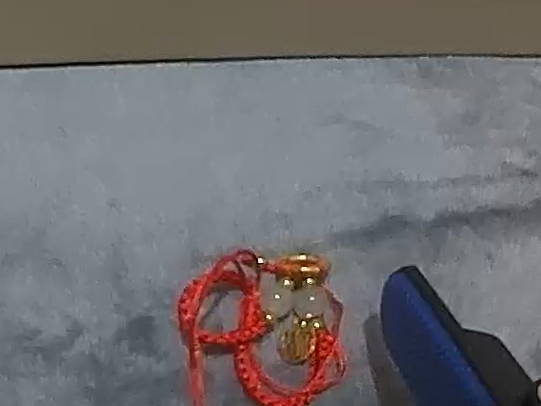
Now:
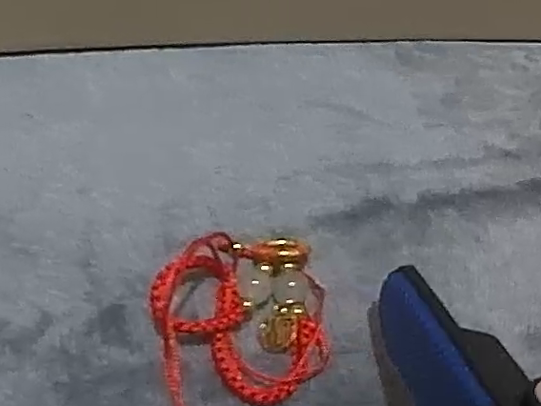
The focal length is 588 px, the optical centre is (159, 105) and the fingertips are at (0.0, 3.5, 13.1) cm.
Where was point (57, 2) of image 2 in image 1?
[88, 17]
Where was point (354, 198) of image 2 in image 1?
[373, 215]
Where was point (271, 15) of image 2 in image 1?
[297, 32]
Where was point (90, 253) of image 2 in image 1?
[120, 265]
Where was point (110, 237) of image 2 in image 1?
[141, 251]
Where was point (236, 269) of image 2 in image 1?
[260, 283]
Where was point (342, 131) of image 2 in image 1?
[362, 147]
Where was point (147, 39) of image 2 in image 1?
[174, 54]
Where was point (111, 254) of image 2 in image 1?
[141, 267]
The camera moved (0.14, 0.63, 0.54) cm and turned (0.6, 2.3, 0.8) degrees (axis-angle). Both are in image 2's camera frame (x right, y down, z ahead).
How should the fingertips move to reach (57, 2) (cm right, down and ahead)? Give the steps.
Same point in image 1: (88, 17)
Lens distortion: small
With the camera's turn undone = (88, 17) rotated by (-0.6, -2.3, -0.8) degrees = (63, 24)
Disparity in y = 24 - 2 = 22 px
Pixels from centre = 24 - 105 = -81 px
Depth = (focal length * move down - pixels from centre * move ahead) / disparity = (588 * 0.63 - (-81) * 0.54) / 22 = (370.44 - (-43.74)) / 22 = 414.18 / 22 = 18.8 cm
Right of the camera = (x - centre x) * depth / focal length = (57 - 159) * 18.8 / 588 = -3.3 cm
Down from the camera = (y - centre y) * depth / focal length = (2 - 105) * 18.8 / 588 = -3.3 cm
Offset = (right, down, depth) - fingertips = (-3.3, -3.3, 18.8) - (0.0, 3.5, 13.1) = (-3.3, -6.8, 5.7) cm
Would closing now pinch that exact spot? no
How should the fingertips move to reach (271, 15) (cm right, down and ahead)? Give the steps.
Same point in image 1: (297, 32)
Lens distortion: small
With the camera's turn undone = (297, 32) rotated by (-0.6, -2.3, -0.8) degrees = (271, 37)
Disparity in y = 37 - 15 = 22 px
Pixels from centre = 37 - 105 = -68 px
Depth = (focal length * move down - pixels from centre * move ahead) / disparity = (588 * 0.63 - (-68) * 0.54) / 22 = (370.44 - (-36.72)) / 22 = 407.16 / 22 = 18.5 cm
Right of the camera = (x - centre x) * depth / focal length = (271 - 159) * 18.5 / 588 = 3.5 cm
Down from the camera = (y - centre y) * depth / focal length = (15 - 105) * 18.5 / 588 = -2.8 cm
Offset = (right, down, depth) - fingertips = (3.5, -2.8, 18.5) - (0.0, 3.5, 13.1) = (3.5, -6.3, 5.4) cm
Would closing now pinch that exact spot? no
